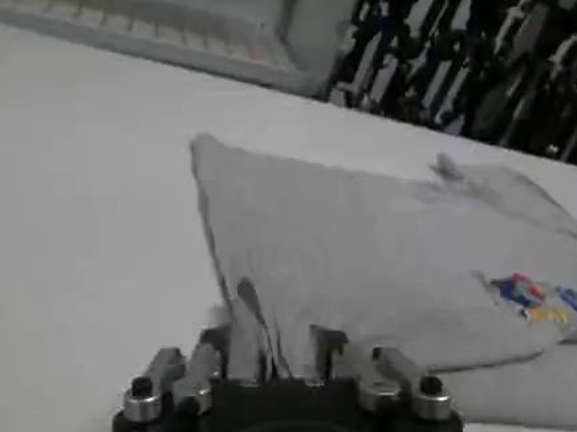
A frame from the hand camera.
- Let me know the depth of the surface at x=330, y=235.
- 409 mm
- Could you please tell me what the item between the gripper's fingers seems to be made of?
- It seems to be made of soft fabric.
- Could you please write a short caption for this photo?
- A robot gripper holds the edge of a grey garment with a colourful print on a white table.
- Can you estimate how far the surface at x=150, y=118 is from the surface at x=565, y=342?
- 458 mm
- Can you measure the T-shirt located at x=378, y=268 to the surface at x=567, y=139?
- 1464 mm
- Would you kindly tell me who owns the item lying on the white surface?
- Sorry, the photo can't show that.
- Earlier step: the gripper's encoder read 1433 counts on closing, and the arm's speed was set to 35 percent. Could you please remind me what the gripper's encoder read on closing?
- The gripper's encoder read 1433 counts on closing.
